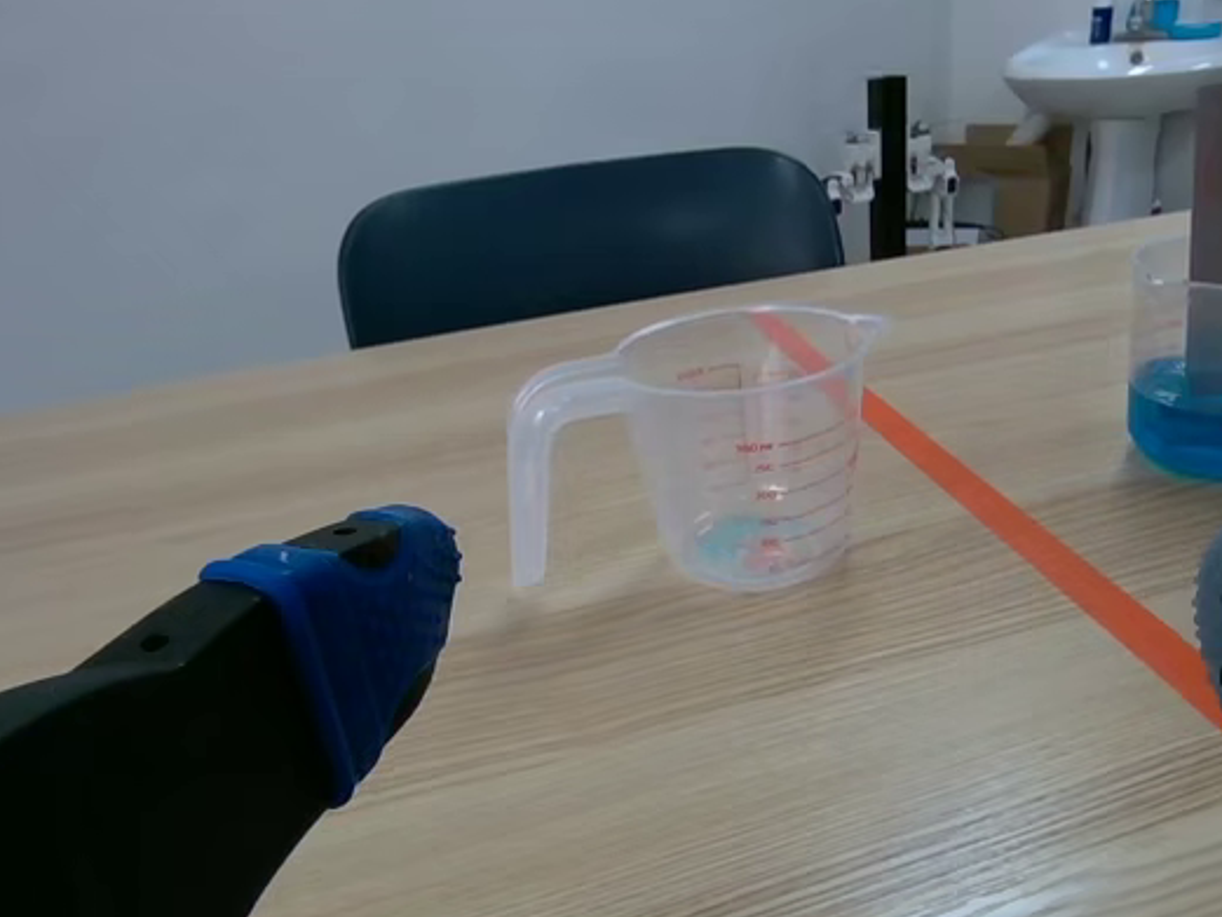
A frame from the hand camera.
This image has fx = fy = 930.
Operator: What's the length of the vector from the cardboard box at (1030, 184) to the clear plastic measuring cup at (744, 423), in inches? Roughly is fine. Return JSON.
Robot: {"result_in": 101}
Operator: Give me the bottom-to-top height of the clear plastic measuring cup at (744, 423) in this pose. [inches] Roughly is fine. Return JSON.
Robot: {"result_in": 3}
